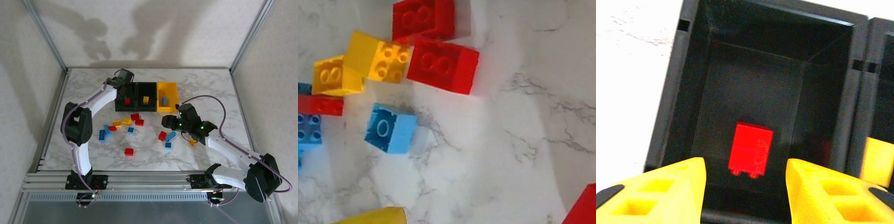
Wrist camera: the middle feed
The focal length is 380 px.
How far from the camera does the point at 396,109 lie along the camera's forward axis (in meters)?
0.33

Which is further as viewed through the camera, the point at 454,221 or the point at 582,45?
the point at 454,221

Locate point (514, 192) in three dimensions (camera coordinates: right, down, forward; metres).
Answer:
(0.044, 0.051, 0.247)

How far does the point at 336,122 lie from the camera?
38.6 cm

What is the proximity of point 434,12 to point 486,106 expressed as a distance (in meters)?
0.08

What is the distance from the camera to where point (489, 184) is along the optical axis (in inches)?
10.29

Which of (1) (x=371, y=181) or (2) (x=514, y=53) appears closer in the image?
(2) (x=514, y=53)

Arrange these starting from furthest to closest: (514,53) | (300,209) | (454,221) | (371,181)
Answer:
(300,209)
(371,181)
(454,221)
(514,53)

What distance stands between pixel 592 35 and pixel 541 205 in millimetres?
109

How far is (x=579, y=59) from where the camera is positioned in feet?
0.73

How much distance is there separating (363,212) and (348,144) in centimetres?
6.4

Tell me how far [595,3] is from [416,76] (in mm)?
136

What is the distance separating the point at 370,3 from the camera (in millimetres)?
369

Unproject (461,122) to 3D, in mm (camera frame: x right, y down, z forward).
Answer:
(11, 7, 282)

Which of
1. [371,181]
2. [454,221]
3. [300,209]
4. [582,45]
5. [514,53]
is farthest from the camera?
[300,209]

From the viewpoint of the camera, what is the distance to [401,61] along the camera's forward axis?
0.32 meters

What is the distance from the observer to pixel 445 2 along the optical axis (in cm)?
28.3

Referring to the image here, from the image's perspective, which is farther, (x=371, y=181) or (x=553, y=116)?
(x=371, y=181)

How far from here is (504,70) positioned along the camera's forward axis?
0.26 metres

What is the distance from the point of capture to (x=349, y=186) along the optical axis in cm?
36.2

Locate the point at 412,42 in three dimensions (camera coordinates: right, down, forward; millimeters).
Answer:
(-26, -54, 301)

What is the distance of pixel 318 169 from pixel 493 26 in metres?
0.23

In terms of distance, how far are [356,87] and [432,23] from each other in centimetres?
10.6
